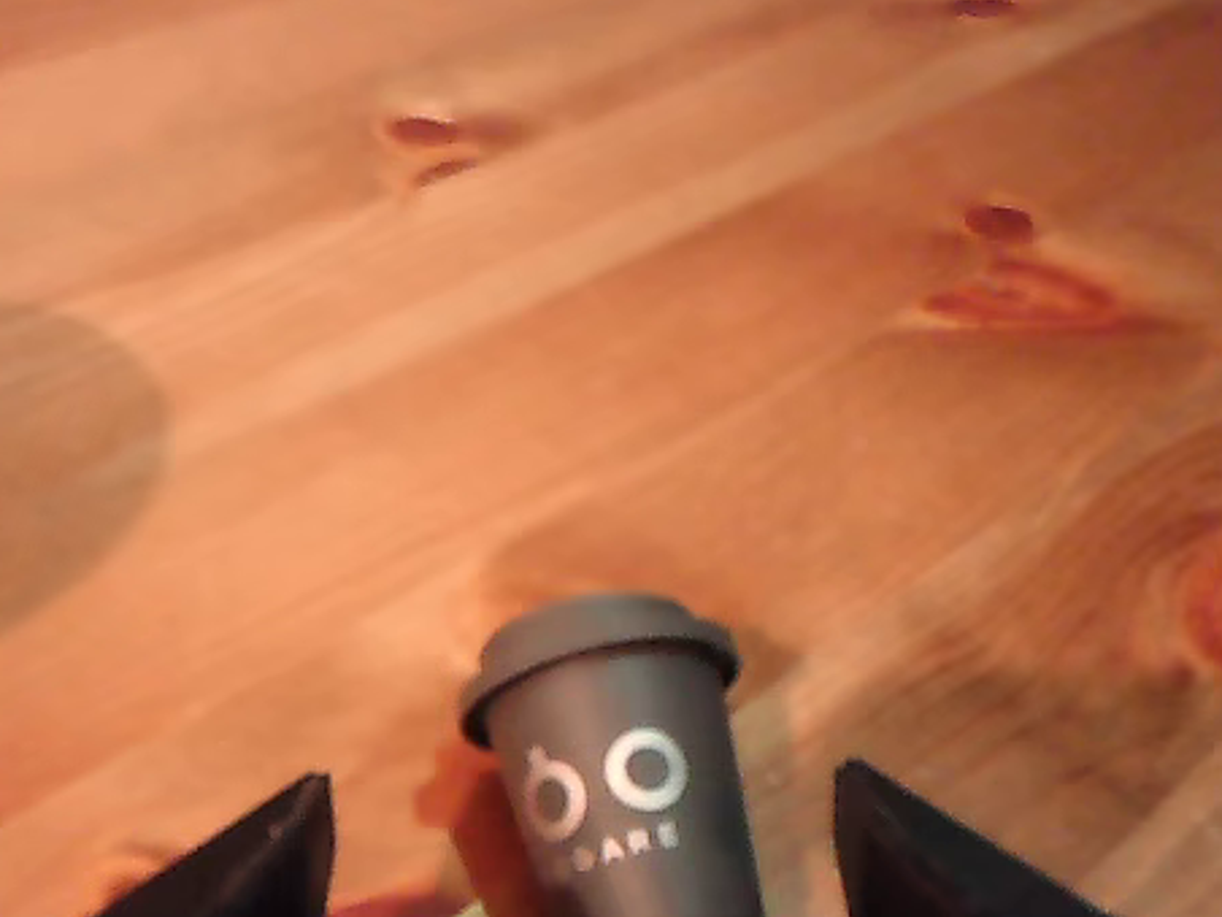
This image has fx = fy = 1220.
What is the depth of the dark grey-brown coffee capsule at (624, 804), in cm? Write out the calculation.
True size ≈ 2.7 cm
Edge pixels: (525, 846), (737, 758)
Apparent size = √((737 - 525)² + (846 - 758)²) = 230 px
Depth = focal length × true size / apparent size = 1220 × 2.7 / 230 = 14.3 cm
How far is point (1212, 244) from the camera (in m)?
0.26
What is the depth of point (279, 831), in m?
0.11
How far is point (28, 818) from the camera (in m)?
0.16
